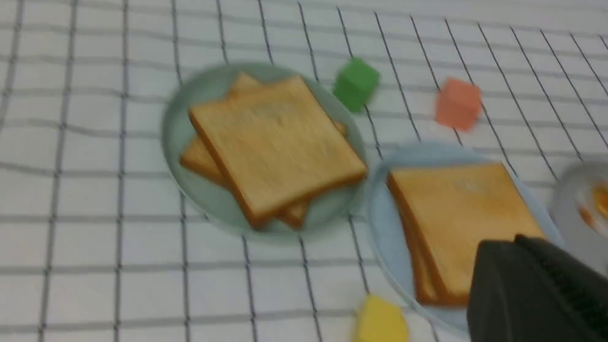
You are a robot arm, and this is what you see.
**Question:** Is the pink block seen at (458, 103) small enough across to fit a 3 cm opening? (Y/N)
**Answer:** N.

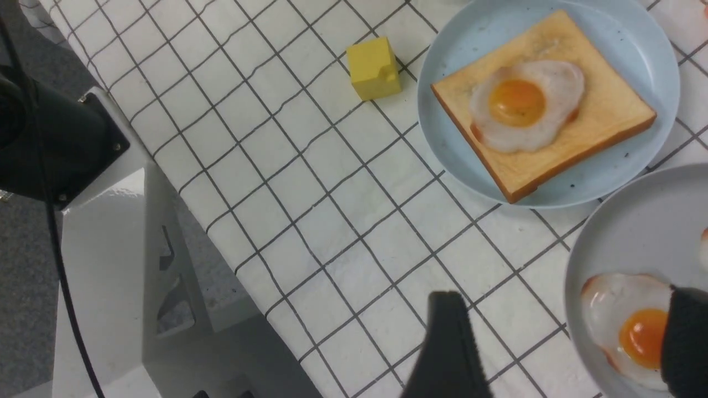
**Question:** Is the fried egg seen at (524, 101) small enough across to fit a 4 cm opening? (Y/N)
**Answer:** N.

